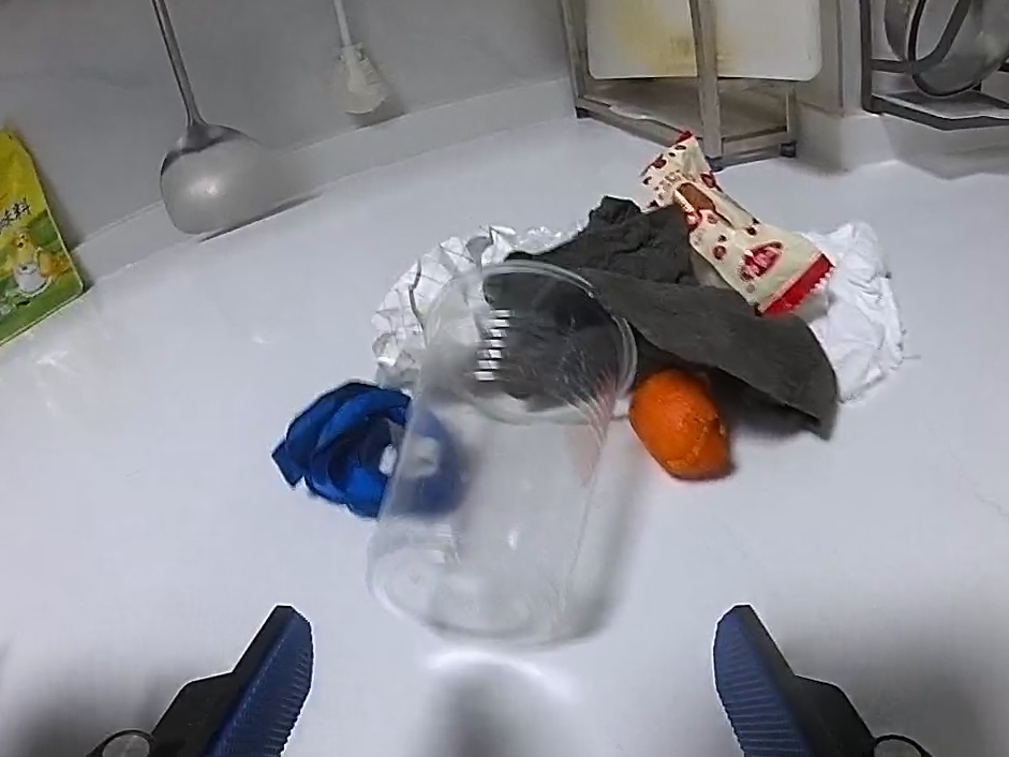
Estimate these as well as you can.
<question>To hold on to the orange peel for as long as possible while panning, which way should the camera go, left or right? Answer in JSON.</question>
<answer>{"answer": "right"}</answer>
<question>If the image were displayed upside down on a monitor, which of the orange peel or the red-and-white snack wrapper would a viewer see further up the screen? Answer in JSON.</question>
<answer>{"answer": "the orange peel"}</answer>
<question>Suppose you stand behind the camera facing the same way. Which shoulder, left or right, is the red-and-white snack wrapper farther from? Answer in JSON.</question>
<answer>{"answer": "left"}</answer>
